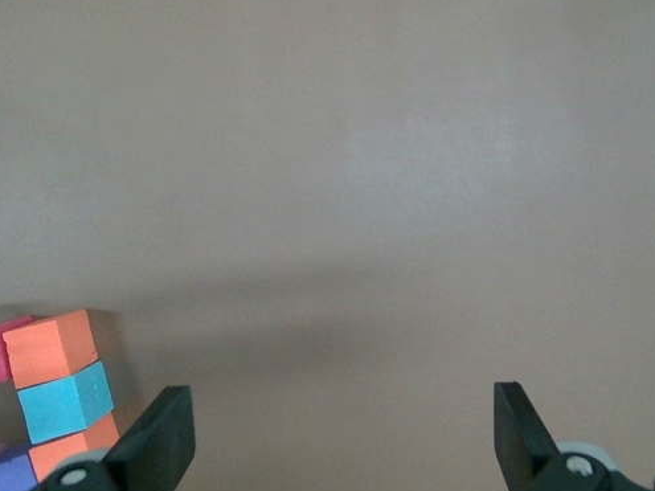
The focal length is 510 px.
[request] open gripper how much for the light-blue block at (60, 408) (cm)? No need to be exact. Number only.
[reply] 6
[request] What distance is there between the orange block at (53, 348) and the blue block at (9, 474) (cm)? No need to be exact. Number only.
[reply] 14
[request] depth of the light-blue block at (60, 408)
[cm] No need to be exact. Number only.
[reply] 54
